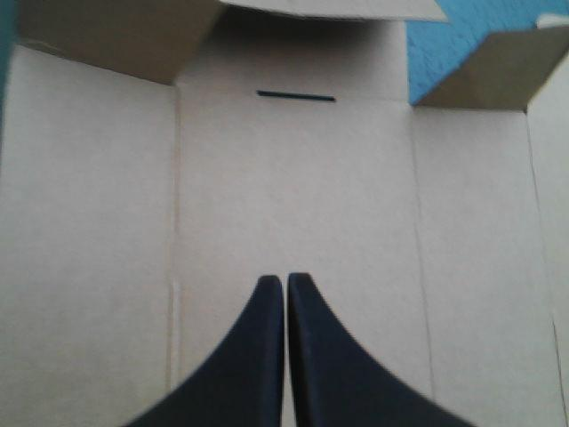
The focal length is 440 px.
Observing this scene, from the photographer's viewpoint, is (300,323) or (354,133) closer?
(300,323)

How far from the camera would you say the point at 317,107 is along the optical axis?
32.6 cm

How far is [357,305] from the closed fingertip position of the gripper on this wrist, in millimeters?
195

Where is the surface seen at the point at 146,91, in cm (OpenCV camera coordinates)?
(-9.3, -6.9, 30.4)

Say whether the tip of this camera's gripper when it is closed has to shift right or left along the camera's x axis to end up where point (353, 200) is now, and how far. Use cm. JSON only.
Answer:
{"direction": "right", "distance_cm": 5.1}

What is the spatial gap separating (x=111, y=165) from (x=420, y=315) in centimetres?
23.4

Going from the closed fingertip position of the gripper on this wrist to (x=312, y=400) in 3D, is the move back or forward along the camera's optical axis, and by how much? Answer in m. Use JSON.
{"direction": "back", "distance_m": 0.056}

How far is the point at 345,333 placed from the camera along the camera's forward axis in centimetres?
8.6

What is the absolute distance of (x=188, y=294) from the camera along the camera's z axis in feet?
0.932

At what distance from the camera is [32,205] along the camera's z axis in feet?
0.908

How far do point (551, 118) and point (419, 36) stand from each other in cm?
12.6

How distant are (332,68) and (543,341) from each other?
0.252 metres

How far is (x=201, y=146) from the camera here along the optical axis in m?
0.305

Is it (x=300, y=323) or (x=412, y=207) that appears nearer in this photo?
(x=300, y=323)

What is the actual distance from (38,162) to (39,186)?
0.052 feet

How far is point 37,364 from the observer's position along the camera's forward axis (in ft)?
0.835

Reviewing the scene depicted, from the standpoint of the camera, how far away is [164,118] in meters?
0.303

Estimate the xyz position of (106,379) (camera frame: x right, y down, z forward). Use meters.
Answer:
(-0.103, 0.111, 0.262)

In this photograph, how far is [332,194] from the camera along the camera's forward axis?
315mm

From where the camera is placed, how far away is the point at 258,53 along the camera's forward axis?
32.5 centimetres

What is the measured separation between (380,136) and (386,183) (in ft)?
0.119

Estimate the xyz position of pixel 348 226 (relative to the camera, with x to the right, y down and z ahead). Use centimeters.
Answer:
(4.8, 2.5, 31.2)

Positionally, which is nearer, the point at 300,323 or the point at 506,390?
the point at 300,323

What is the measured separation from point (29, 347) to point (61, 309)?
1.02 inches

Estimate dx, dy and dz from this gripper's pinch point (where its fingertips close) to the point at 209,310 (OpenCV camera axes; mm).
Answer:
(-48, 46, 164)
